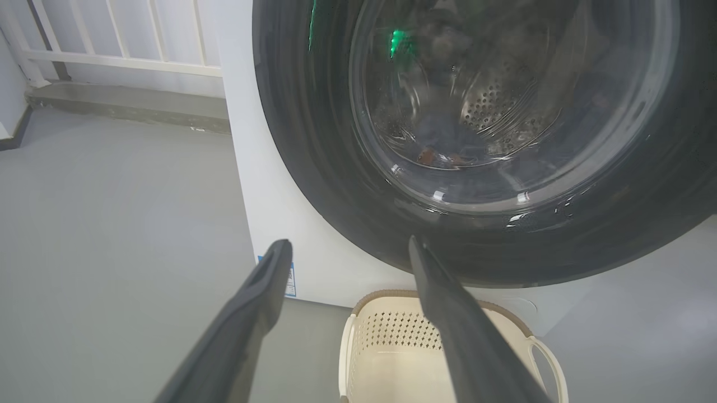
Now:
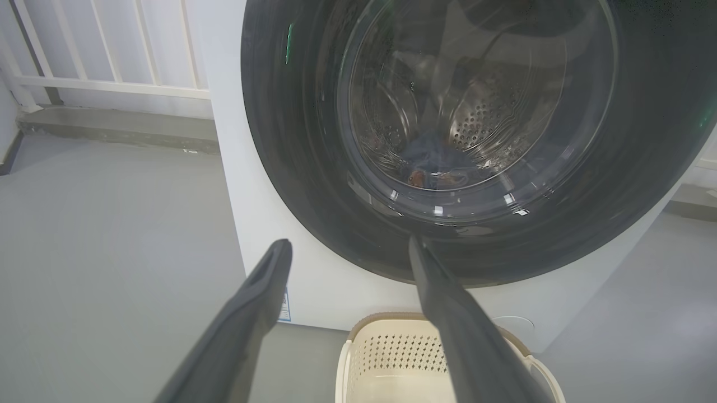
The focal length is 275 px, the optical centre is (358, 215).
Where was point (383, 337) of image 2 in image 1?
[386, 314]
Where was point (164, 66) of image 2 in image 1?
[172, 41]
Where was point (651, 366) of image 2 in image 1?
[651, 354]
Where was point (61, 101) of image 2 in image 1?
[69, 76]
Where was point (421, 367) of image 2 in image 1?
[423, 345]
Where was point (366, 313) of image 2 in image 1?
[370, 289]
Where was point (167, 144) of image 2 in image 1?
[174, 122]
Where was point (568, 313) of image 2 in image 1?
[572, 296]
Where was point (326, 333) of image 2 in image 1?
[330, 310]
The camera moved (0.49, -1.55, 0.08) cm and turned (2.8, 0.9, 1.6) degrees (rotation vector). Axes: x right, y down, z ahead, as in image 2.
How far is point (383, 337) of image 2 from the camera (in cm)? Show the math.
In image 1: (386, 314)
Lens distortion: small
Corrected for the turn = (386, 314) rotated by (-2.8, -0.9, -1.6) degrees = (385, 329)
Shift in y = 329 - 337 = -8 px, too small to triangulate
Depth by eye ≈ 49.3 cm
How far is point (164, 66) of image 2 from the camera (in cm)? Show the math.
In image 1: (172, 41)
Lens distortion: small
Corrected for the turn = (172, 41) rotated by (-2.8, -0.9, -1.6) degrees = (167, 63)
Shift in x = 167 - 164 = 3 px, too small to triangulate
Depth by eye ≈ 105.9 cm
